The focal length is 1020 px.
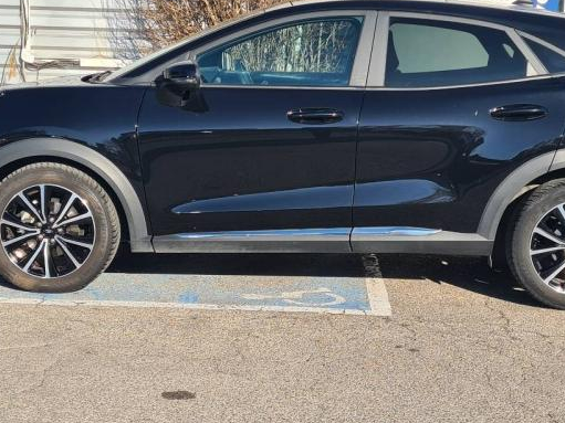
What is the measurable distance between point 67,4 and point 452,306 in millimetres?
7012

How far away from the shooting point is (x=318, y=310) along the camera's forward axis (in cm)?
574

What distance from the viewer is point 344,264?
687 centimetres

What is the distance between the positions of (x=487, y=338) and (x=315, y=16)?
6.84 feet

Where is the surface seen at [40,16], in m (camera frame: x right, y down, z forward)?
(-2.70, -2.18, 11.41)

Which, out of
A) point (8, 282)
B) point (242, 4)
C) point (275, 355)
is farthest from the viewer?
point (242, 4)

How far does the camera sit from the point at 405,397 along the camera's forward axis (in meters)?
4.45

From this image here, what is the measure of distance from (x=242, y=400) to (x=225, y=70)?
86.4 inches

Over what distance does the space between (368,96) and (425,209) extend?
28.0 inches

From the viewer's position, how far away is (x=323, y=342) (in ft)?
17.0

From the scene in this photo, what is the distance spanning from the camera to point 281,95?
18.8ft

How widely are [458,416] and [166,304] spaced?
6.99 feet

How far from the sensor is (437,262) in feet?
23.0

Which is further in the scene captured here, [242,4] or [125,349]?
[242,4]

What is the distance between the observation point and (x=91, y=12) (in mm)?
11362

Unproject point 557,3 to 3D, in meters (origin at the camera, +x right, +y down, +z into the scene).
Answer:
(2.76, -2.08, 10.11)

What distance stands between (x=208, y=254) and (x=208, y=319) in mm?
1649

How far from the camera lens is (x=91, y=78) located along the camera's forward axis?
20.3ft

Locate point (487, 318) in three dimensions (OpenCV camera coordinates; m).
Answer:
(1.15, 0.60, 5.69)

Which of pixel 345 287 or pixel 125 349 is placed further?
pixel 345 287

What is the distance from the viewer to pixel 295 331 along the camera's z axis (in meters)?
5.36

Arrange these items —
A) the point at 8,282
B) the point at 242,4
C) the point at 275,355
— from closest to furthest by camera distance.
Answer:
the point at 275,355, the point at 8,282, the point at 242,4

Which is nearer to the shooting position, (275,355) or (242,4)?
(275,355)
